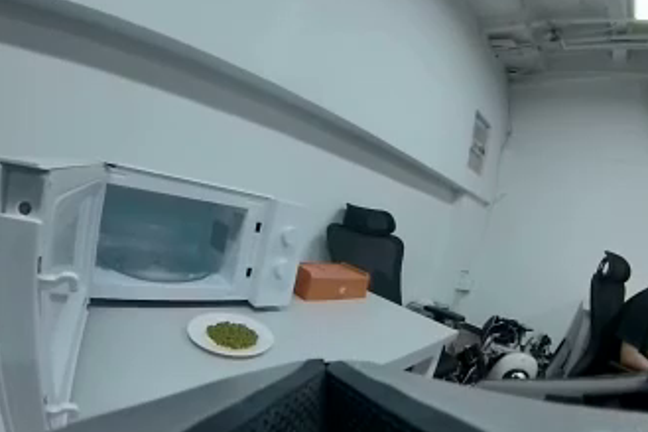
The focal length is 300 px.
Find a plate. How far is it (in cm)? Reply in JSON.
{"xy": [197, 328], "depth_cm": 48.6}
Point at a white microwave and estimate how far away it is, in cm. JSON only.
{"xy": [48, 223], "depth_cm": 14.9}
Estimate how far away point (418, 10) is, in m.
1.74
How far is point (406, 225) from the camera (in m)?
2.27
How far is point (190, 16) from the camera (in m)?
0.91
